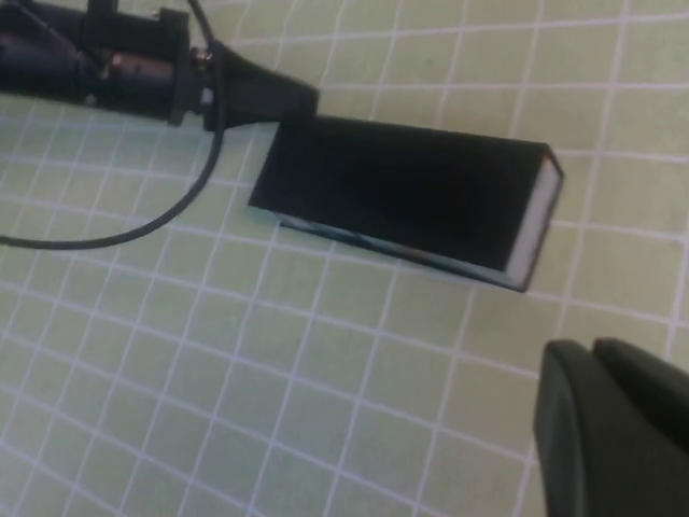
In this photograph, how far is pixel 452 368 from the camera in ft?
1.144

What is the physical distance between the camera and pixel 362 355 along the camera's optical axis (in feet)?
1.237

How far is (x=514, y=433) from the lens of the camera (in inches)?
12.78

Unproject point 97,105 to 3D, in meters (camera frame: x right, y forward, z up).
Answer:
(-0.145, 0.389, 0.099)

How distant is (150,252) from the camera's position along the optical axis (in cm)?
49.8

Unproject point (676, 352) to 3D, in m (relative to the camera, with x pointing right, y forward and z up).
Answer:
(0.152, 0.300, -0.037)

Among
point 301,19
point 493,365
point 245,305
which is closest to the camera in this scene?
point 493,365

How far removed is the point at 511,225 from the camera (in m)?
0.315

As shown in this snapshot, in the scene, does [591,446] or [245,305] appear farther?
[245,305]

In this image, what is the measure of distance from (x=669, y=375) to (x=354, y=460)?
0.916 ft

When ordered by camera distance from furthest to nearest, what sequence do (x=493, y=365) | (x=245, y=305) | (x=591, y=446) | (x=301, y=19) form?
(x=301, y=19)
(x=245, y=305)
(x=493, y=365)
(x=591, y=446)

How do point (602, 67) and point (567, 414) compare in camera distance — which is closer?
point (567, 414)

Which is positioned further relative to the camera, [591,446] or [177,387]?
[177,387]

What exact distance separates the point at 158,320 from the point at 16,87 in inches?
6.96

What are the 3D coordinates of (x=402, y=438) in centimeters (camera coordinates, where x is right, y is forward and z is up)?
(3.2, 35.0, -8.9)

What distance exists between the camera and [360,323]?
0.384 meters

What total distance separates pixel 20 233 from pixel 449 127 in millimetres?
410

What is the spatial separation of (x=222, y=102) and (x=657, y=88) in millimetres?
240

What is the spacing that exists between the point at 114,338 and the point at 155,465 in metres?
0.107

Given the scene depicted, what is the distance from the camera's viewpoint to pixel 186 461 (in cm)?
41.8

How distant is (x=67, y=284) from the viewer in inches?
21.20

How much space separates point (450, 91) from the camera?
40.3 cm

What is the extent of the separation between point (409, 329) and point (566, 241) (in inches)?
3.77
